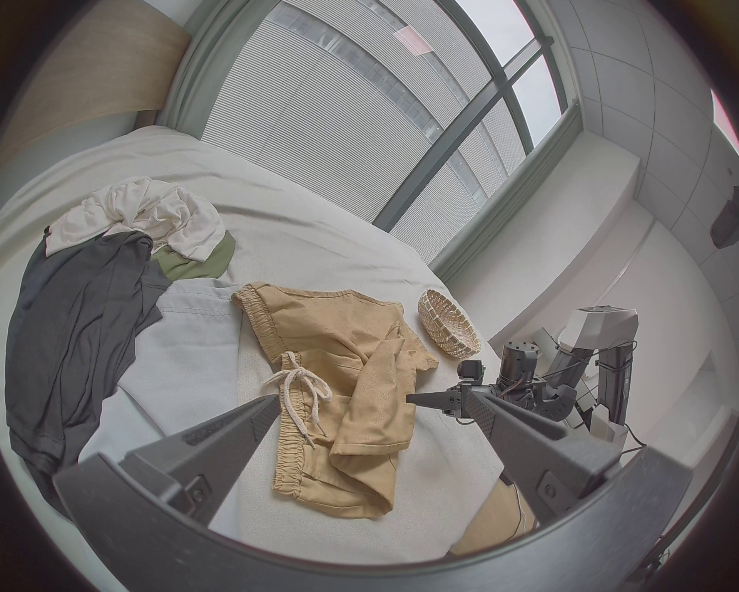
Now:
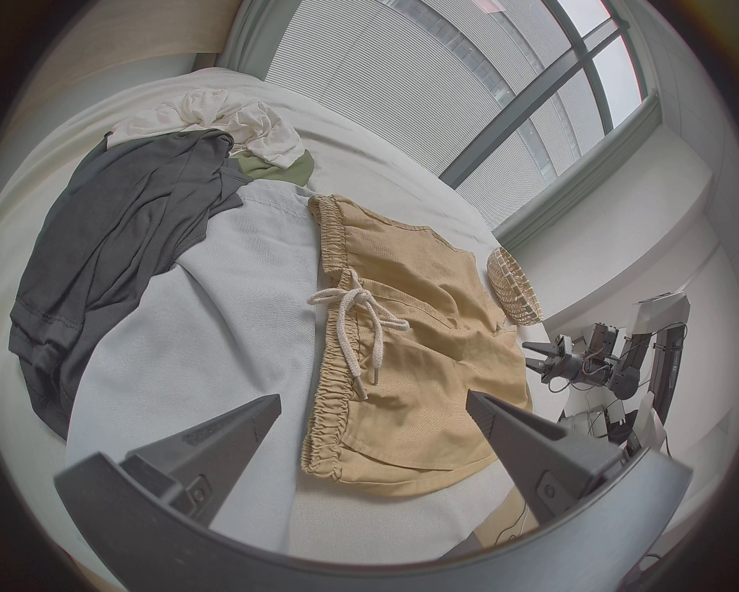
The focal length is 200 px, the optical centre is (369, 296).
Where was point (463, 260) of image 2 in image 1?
[390, 312]
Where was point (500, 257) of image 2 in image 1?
[427, 302]
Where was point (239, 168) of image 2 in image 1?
[160, 270]
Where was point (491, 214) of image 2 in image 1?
[428, 246]
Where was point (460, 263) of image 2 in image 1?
[386, 317]
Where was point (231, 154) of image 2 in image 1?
[153, 253]
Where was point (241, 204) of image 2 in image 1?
[161, 317]
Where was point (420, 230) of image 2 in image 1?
[342, 295]
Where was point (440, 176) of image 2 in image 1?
[376, 217]
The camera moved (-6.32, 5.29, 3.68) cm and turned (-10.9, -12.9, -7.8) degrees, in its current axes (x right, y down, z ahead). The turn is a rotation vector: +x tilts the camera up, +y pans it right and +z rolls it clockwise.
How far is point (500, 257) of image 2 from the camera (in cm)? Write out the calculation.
In image 1: (427, 302)
Lens distortion: too large to triangulate
Depth ≈ 50.3 cm
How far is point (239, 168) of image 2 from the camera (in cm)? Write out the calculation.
In image 1: (160, 270)
Lens distortion: too large to triangulate
Depth ≈ 20.6 cm
